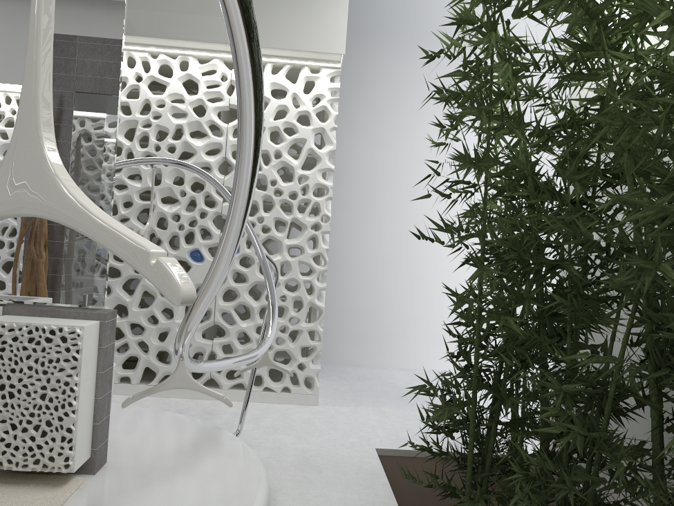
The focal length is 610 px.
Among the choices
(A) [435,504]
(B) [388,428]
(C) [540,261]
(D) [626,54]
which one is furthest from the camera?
(B) [388,428]

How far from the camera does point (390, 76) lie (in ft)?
26.2

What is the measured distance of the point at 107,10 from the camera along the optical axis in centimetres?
332

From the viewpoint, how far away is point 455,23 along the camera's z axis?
2.82 metres

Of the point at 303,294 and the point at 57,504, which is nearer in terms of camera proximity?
the point at 57,504

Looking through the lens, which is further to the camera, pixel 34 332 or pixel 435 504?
pixel 435 504

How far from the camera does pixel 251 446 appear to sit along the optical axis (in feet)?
14.2

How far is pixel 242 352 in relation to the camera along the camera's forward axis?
5.60m

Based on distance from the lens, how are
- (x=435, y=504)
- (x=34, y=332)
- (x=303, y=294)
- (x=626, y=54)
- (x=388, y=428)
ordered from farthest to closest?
(x=303, y=294), (x=388, y=428), (x=435, y=504), (x=34, y=332), (x=626, y=54)

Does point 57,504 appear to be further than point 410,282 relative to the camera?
No

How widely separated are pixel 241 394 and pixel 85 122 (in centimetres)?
307

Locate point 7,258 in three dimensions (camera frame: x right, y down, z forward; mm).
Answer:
(-1771, 32, 3281)

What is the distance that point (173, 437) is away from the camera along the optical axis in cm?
392

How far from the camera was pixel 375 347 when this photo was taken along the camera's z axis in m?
7.95

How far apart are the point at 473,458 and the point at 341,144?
5.52 m

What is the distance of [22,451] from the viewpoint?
2906 millimetres

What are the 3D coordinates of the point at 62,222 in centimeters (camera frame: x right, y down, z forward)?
(-27, -3, 59)

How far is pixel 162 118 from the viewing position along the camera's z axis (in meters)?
5.55

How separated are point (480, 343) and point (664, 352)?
0.89 metres

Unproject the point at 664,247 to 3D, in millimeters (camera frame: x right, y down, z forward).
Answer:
(1125, -20, 2112)

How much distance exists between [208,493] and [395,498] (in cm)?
112

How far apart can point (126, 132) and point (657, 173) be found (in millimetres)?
5242

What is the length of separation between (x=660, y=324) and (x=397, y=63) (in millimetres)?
6394
